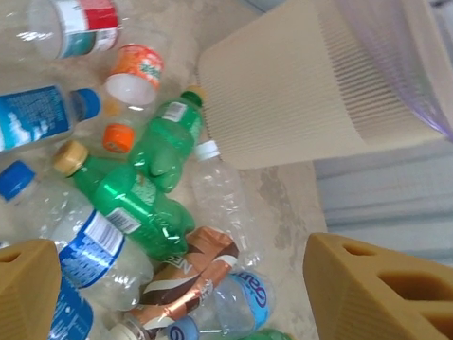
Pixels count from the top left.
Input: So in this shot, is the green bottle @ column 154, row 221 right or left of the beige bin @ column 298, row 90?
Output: left
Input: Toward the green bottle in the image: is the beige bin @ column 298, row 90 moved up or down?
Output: down
